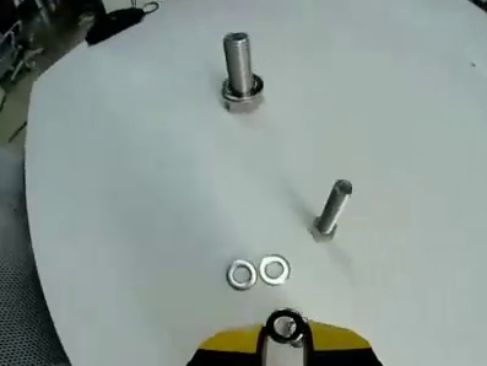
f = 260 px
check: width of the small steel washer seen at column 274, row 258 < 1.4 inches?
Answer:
yes
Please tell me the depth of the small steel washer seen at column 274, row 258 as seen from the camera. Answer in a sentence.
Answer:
I'd say 6.3 inches.
